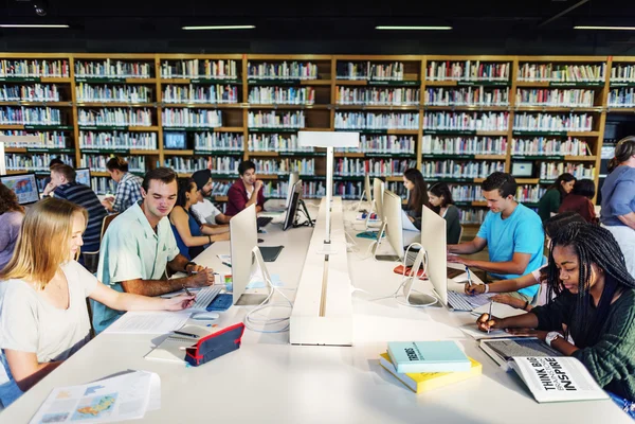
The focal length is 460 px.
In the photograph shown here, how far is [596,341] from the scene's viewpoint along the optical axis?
168 centimetres

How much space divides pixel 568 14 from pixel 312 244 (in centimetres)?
598

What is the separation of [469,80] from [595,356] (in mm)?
5428

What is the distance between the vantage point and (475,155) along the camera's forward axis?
6.50 m

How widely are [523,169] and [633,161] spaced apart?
3.31m

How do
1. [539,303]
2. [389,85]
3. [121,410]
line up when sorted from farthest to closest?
[389,85] → [539,303] → [121,410]

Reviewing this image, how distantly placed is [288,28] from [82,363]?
613cm

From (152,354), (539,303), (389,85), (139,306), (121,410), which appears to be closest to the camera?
(121,410)

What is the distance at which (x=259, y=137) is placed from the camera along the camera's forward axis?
668 cm

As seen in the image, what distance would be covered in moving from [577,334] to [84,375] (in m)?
1.78

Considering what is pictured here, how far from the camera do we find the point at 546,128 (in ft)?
21.2

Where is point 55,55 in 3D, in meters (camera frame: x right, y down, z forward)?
(-3.69, -2.20, 6.52)

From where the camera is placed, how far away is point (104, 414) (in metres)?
1.31

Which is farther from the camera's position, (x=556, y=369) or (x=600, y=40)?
(x=600, y=40)

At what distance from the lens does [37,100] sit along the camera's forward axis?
6.70 metres

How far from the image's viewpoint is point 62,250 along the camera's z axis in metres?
1.70

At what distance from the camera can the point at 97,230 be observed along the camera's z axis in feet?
13.7

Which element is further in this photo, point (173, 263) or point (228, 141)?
point (228, 141)

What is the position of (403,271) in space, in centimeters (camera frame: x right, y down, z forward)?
(48, 34, 260)

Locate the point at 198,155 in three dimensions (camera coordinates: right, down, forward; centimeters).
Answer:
(-175, -83, 681)

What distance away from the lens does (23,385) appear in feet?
5.10

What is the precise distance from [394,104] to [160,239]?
4.63m

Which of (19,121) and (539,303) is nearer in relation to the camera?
(539,303)
